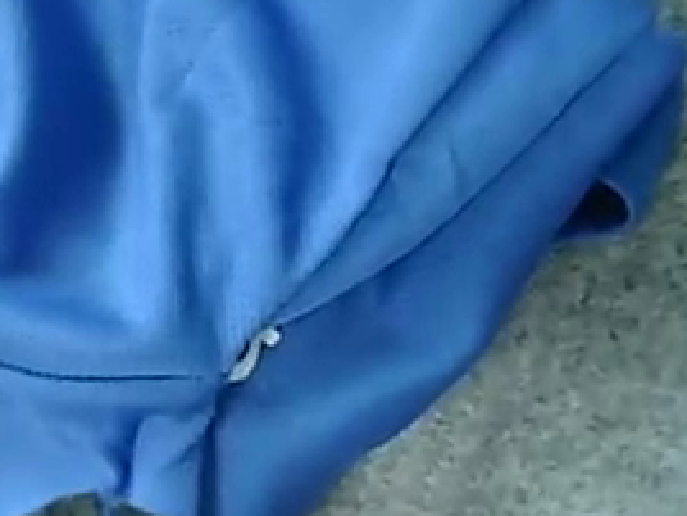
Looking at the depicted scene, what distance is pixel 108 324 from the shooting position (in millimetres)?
170

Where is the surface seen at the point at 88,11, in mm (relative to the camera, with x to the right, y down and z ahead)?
(-43, -42, 195)

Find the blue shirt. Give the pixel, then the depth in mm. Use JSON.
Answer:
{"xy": [124, 98], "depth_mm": 190}

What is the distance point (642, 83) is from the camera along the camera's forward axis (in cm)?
18.8

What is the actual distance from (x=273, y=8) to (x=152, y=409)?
0.07 m

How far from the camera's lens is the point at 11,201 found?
0.17 metres

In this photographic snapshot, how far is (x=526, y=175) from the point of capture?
0.19m

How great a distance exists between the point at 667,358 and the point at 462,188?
0.05 metres

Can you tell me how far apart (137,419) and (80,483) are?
0.02 metres

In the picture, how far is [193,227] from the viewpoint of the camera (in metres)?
0.18

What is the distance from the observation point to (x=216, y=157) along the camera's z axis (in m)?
0.18

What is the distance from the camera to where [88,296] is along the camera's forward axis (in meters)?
0.17

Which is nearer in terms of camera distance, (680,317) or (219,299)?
(219,299)

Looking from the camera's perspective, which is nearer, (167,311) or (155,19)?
(167,311)

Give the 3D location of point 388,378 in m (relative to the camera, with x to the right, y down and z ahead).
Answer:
(0.007, 0.020, 0.191)

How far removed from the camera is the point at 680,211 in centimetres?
20.9
